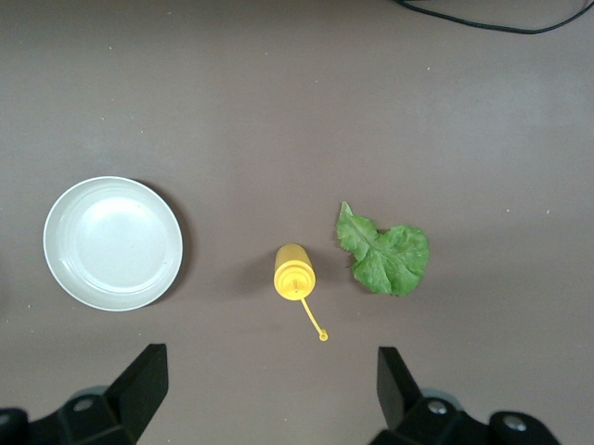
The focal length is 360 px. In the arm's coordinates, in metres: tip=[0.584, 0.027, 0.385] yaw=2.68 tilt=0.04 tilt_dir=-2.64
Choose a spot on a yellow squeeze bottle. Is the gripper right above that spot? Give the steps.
Yellow squeeze bottle: pixel (293, 273)
Spot straight below the gripper: (283, 242)
Gap right in the image ≈ 0.013 m
Gap up in the image ≈ -0.015 m
Image right, in the arm's axes = (cos(yaw), sin(yaw)) = (cos(2.68), sin(2.68)) = (-0.895, 0.445)
Image up, in the arm's axes = (-sin(yaw), cos(yaw)) = (-0.445, -0.895)
Move = gap right × image right + gap up × image up = 0.013 × (-0.895, 0.445) + (-0.015) × (-0.445, -0.895) = (-0.005, 0.019) m
Target = tip + move = (0.584, 0.027) + (-0.005, 0.019) = (0.579, 0.046) m
Length of the move = √((-0.005)² + 0.019²) = 0.01965 m
Lined up (within 0.02 m)? 0.01965 < 0.02, so yes
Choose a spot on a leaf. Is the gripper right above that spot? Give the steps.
Leaf: pixel (393, 259)
Spot straight below the gripper: (283, 242)
Gap right in the image ≈ 0.166 m
Gap up in the image ≈ -0.027 m
Image right, in the arm's axes = (cos(yaw), sin(yaw)) = (cos(2.68), sin(2.68)) = (-0.895, 0.445)
Image up, in the arm's axes = (-sin(yaw), cos(yaw)) = (-0.445, -0.895)
Move = gap right × image right + gap up × image up = 0.166 × (-0.895, 0.445) + (-0.027) × (-0.445, -0.895) = (-0.137, 0.098) m
Target = tip + move = (0.584, 0.027) + (-0.137, 0.098) = (0.447, 0.125) m
Length of the move = √((-0.137)² + 0.098²) = 0.168 m
Lined up (within 0.02 m)? 0.168 ≥ 0.02, so no
